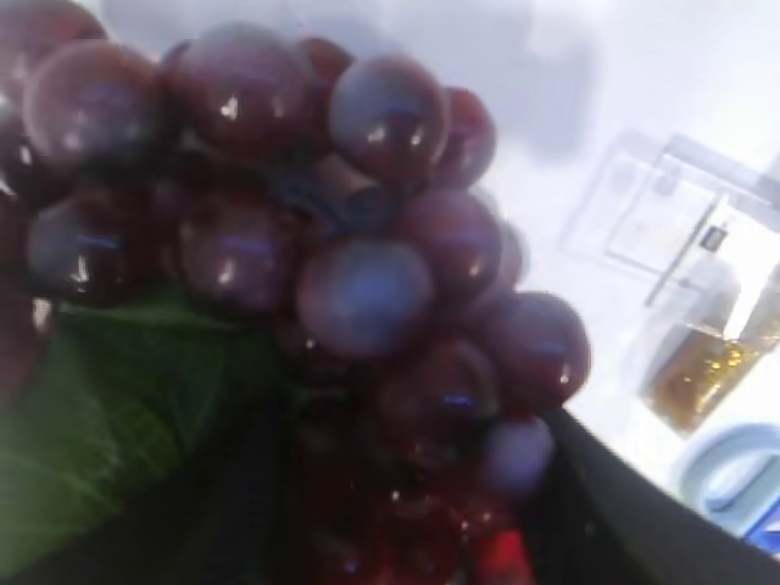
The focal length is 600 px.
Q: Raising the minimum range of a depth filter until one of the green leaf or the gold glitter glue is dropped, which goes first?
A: The green leaf.
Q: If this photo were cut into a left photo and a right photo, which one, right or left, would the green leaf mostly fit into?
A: Left.
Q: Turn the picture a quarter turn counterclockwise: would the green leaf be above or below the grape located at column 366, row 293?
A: Below.
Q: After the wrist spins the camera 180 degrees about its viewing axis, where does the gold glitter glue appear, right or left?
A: Left.
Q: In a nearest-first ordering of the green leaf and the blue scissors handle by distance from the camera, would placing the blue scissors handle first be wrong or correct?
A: Wrong.
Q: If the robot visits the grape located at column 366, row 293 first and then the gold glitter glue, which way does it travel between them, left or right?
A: Right.
